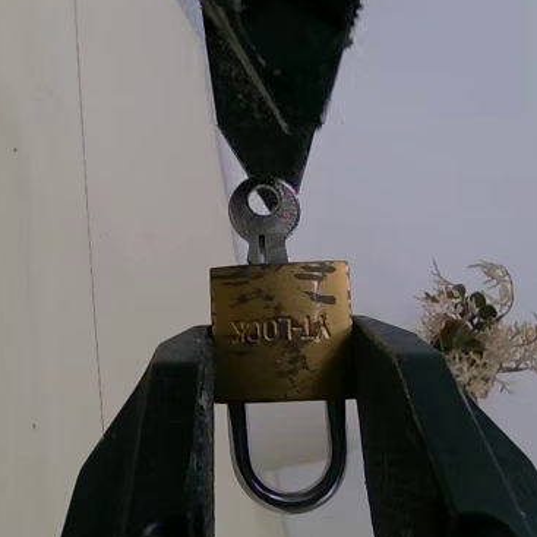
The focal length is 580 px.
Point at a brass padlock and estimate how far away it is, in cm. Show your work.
Pixel: (281, 316)
Edge pixels: (212, 333), (349, 330)
Apparent span = √((349 − 212)² + (333 − 330)²) = 137 px
Real span ≈ 2.3 cm
Depth = focal length × real span / apparent span = 580 × 2.3 / 137 = 9.7 cm
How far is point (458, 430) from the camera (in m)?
0.067
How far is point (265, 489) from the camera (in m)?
0.113
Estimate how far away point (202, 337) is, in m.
0.095
